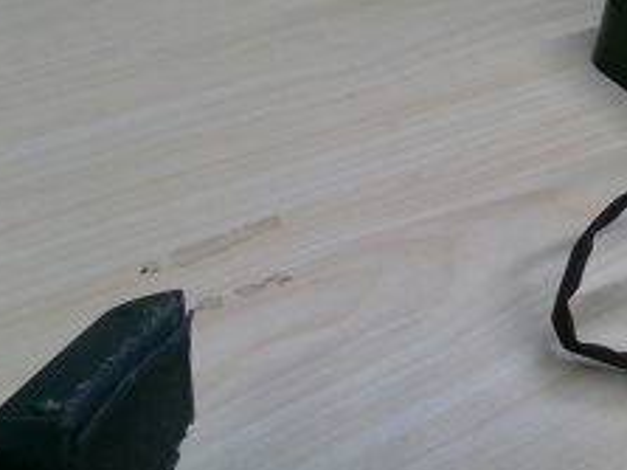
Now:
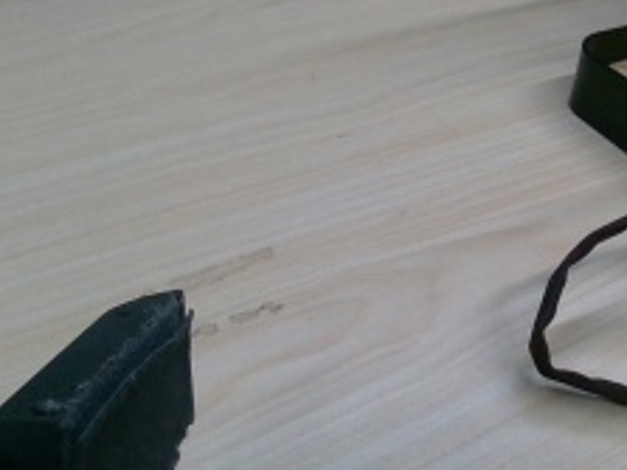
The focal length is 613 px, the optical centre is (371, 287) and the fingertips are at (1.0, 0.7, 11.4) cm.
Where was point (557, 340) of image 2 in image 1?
[582, 312]
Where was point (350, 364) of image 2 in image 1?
[361, 338]
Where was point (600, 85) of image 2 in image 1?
[626, 38]
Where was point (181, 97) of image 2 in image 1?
[182, 58]
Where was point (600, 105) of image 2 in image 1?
[626, 59]
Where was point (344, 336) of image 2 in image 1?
[355, 308]
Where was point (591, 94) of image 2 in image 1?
[617, 47]
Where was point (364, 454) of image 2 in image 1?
[377, 433]
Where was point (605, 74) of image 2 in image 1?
out of view
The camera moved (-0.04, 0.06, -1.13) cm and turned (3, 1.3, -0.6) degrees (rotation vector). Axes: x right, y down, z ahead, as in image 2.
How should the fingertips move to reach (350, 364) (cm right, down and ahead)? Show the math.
Same point in image 1: (361, 338)
Lens distortion: small
Without the rotation = (361, 338) rotated by (-3, -1.3, 0.6) degrees = (346, 370)
Disparity in y = 370 - 364 = 6 px, too small to triangulate
Depth ≈ 19.9 cm
Right of the camera = (x - centre x) × depth / focal length = (350 - 371) × 19.9 / 613 = -0.7 cm
Down from the camera = (y - centre y) × depth / focal length = (364 - 287) × 19.9 / 613 = 2.5 cm
From the fingertips = (right, down, depth) - fingertips = (-0.7, 2.5, 19.9) - (1.0, 0.7, 11.4) = (-1.7, 1.8, 8.5) cm
Between the fingers? no
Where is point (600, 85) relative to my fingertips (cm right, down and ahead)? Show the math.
Same point in image 1: (626, 38)
Lens distortion: small
Without the rotation = (626, 38) rotated by (-3, -1.3, 0.6) degrees = (607, 79)
Disparity in x = 607 - 600 = 7 px, too small to triangulate
Depth ≈ 27.5 cm
Right of the camera = (x - centre x) × depth / focal length = (600 - 371) × 27.5 / 613 = 10.3 cm
Down from the camera = (y - centre y) × depth / focal length = (85 - 287) × 27.5 / 613 = -9.1 cm
From the fingertips = (right, down, depth) - fingertips = (10.3, -9.1, 27.5) - (1.0, 0.7, 11.4) = (9.3, -9.8, 16.1) cm
Between the fingers? no
